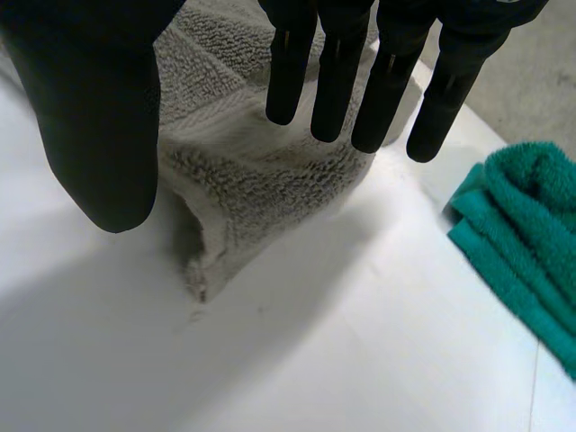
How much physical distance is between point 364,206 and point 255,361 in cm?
11.9

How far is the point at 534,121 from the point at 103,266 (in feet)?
2.04

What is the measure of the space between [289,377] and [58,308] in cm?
7.5

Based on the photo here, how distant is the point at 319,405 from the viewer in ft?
0.40

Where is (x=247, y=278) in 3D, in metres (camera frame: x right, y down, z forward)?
(-0.014, 0.025, 0.136)

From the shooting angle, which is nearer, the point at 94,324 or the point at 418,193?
the point at 94,324

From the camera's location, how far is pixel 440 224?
0.24 metres

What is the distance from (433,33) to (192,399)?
2.106ft

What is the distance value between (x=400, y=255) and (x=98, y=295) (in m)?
0.15

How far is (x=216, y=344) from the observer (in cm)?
11.5

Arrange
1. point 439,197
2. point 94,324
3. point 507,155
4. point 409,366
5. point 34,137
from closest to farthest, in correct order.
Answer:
point 94,324, point 34,137, point 409,366, point 507,155, point 439,197

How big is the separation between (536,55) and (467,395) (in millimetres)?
540

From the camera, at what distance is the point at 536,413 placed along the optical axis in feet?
0.58

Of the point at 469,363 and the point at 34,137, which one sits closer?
the point at 34,137

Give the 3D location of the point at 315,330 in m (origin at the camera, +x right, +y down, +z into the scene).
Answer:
(0.012, 0.046, 0.138)

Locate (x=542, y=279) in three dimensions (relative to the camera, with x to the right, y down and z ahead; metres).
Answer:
(0.154, 0.040, 0.210)

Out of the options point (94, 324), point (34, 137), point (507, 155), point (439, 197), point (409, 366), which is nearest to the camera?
point (94, 324)

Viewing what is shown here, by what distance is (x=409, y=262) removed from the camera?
19.7 centimetres

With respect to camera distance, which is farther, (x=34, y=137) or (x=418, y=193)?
(x=418, y=193)

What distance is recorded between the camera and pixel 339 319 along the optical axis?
0.15 m

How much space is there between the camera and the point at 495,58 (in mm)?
533

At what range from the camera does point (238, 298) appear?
12.9cm

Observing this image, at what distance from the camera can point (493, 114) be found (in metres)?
0.56
